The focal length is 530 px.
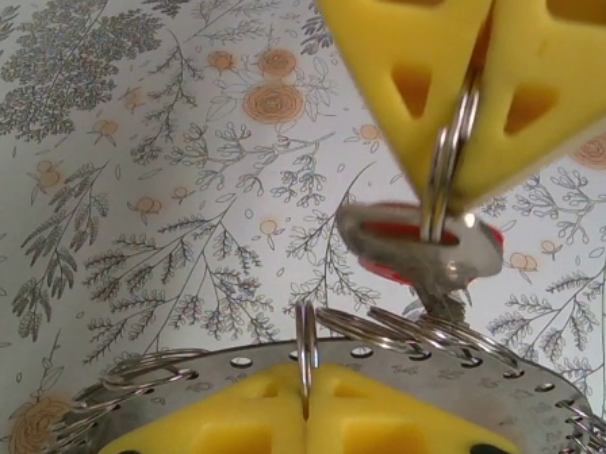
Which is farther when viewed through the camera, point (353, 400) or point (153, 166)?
point (153, 166)

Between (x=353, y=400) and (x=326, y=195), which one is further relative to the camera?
(x=326, y=195)

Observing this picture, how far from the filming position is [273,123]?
328 millimetres

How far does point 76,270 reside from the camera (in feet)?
0.870

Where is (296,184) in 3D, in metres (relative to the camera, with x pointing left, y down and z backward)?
(0.004, -0.025, -0.301)

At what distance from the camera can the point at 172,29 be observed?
37.9 centimetres

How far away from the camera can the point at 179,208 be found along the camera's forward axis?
28.9 cm

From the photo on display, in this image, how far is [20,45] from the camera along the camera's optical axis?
36.3 cm

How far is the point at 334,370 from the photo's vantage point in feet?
0.286

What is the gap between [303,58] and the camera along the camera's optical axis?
36.4cm

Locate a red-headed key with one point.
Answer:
[414,245]

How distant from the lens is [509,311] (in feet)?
0.856

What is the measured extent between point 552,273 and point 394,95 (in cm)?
24.5

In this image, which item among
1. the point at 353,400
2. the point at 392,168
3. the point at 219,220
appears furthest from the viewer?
the point at 392,168

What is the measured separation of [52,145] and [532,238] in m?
0.281

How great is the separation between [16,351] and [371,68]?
23.9 centimetres

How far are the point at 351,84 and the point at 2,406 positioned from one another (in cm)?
26.7

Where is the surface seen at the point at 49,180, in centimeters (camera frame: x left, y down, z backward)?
(14.5, -2.7, -29.7)

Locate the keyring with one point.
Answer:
[471, 391]
